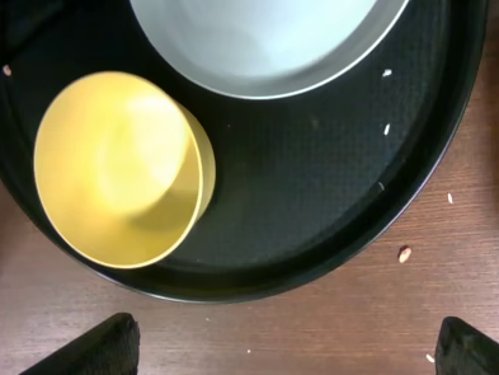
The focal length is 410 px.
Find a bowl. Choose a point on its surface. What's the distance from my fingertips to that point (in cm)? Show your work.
Where the fingertips would meet: pixel (283, 337), depth: about 9.5 cm
Bowl: pixel (123, 148), depth: about 29.5 cm
Forward = object depth - fingertip depth = 29.5 - 9.5 = 20.0 cm
Right of the fingertips: about -11.5 cm
Down from the fingertips: about -6.2 cm
Distance = sqrt(forward^2 + right^2 + down^2) = sqrt(20.0^2 + (-11.5)^2 + (-6.2)^2) = 23.9 cm
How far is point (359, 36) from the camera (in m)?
0.245
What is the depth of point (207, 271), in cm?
29.6
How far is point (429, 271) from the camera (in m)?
0.259
